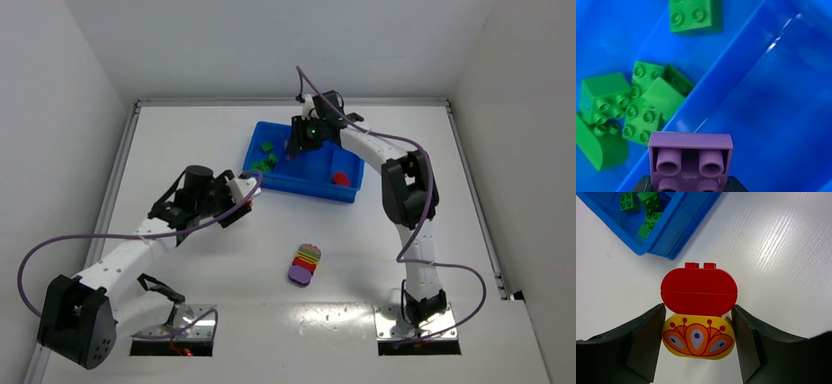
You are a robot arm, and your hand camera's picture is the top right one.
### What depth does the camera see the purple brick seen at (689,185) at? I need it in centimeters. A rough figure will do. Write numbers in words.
thirteen centimetres

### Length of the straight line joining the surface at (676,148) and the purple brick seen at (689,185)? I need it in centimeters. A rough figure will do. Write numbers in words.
two centimetres

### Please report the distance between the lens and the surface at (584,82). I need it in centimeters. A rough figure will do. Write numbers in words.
twenty-three centimetres

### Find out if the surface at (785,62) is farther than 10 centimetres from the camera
yes

